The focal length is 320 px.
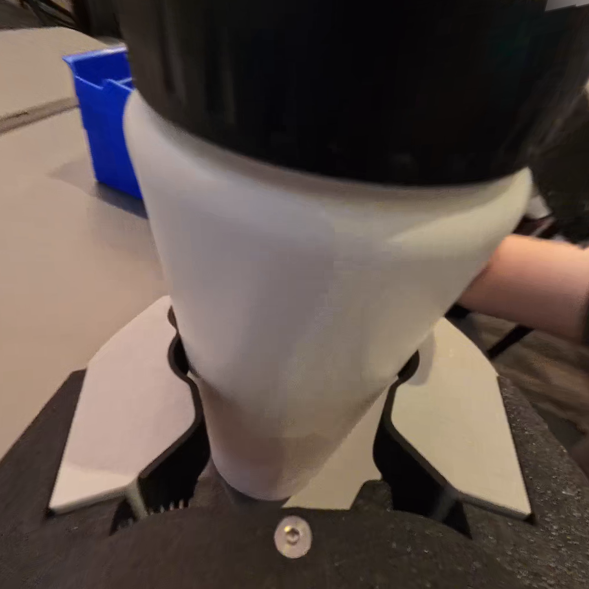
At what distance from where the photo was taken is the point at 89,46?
57.1 cm

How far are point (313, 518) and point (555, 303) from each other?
0.377 meters

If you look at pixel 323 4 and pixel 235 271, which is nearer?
pixel 323 4

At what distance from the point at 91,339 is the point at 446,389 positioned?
0.733ft

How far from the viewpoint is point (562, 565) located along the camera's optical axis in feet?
0.155

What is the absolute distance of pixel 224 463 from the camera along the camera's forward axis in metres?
0.126

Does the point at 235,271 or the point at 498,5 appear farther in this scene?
the point at 235,271

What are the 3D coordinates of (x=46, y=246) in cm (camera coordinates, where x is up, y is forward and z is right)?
(3.7, 25.4, -19.6)

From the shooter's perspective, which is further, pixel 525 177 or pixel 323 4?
pixel 525 177

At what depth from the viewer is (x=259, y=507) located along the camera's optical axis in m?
0.177

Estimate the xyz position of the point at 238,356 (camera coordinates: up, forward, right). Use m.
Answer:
(-0.015, 0.072, -0.013)

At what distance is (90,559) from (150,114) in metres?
0.068

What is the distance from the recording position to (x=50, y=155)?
335 mm

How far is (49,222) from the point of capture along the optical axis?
27.3 centimetres

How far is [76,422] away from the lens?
0.227 feet

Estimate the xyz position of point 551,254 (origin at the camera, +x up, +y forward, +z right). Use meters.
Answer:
(0.039, 0.328, 0.265)

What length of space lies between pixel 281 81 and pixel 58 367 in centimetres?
22.5

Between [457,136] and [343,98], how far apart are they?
1.5cm

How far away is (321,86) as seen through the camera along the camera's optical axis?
0.037m

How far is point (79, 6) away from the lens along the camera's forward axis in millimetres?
940
